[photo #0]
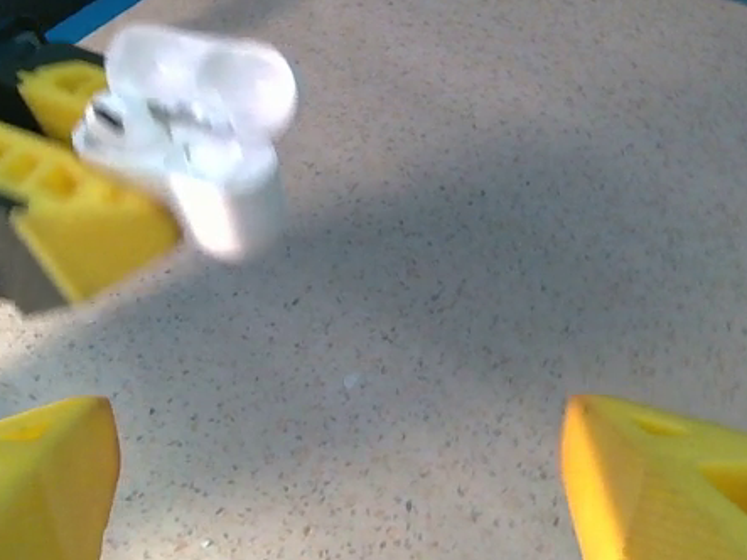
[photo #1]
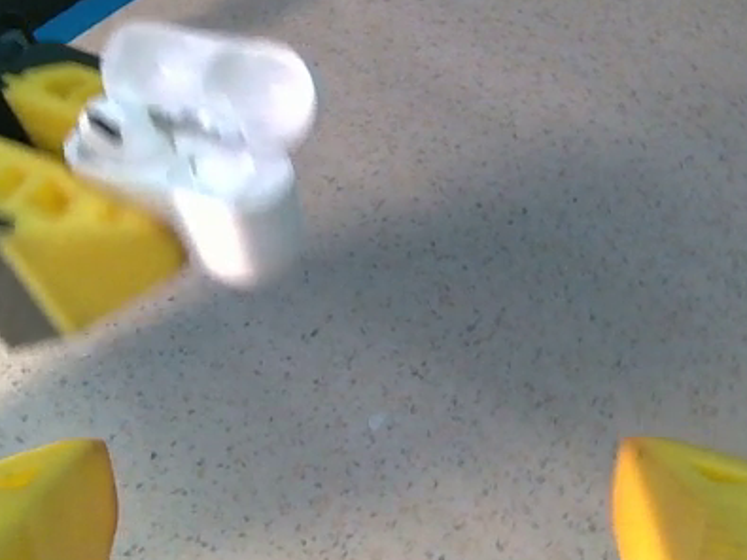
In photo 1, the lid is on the left.
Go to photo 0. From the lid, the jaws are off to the right as seen in the photo.
